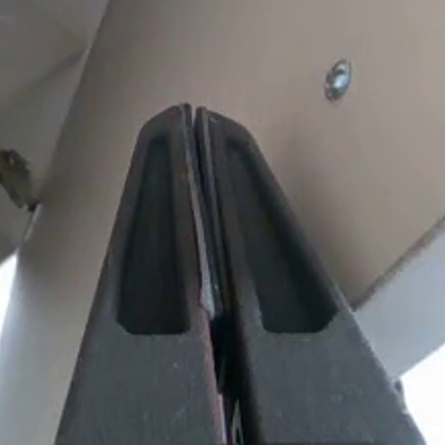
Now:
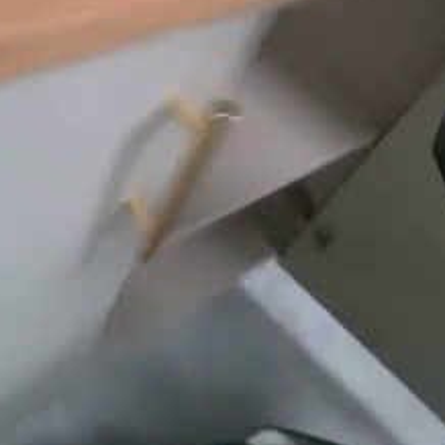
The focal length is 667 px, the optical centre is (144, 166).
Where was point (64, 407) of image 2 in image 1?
out of view
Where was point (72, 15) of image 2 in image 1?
out of view
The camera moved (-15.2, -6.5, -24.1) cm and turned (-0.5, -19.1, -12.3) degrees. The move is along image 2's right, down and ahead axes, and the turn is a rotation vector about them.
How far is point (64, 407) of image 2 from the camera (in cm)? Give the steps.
Same point in image 1: out of view, so can't triangulate
Depth ≈ 86.6 cm
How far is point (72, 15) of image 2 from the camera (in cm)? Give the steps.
Same point in image 1: out of view, so can't triangulate
Depth ≈ 18.3 cm
